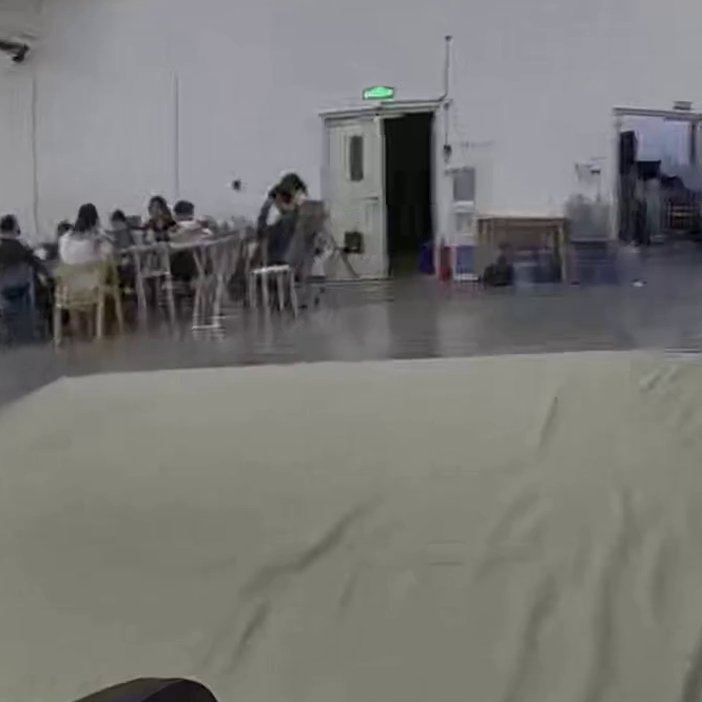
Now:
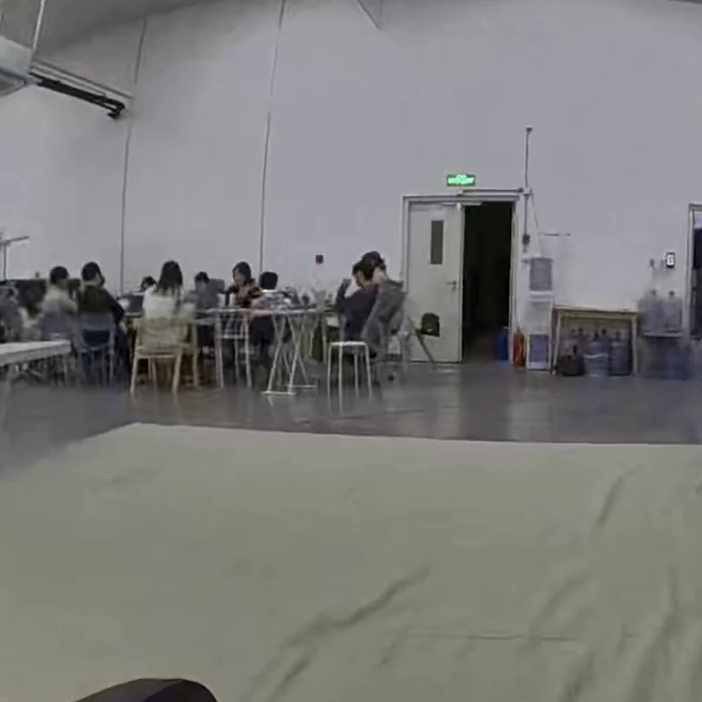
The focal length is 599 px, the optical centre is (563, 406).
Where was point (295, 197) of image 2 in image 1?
[209, 123]
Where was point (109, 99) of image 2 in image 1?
[12, 43]
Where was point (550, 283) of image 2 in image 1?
[474, 192]
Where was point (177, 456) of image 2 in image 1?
[109, 406]
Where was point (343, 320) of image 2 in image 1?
[264, 245]
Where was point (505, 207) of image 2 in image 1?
[424, 117]
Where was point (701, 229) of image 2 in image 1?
[627, 132]
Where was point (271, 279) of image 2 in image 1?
[187, 209]
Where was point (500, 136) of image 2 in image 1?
[417, 46]
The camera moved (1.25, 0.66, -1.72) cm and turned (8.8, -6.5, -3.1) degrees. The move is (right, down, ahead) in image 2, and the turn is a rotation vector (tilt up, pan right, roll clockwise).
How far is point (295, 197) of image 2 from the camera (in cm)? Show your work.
Same point in image 1: (209, 123)
Lens distortion: too large to triangulate
Estimated depth ≈ 706.3 cm
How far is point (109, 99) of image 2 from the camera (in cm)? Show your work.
Same point in image 1: (12, 43)
Lens distortion: too large to triangulate
Estimated depth ≈ 618.7 cm
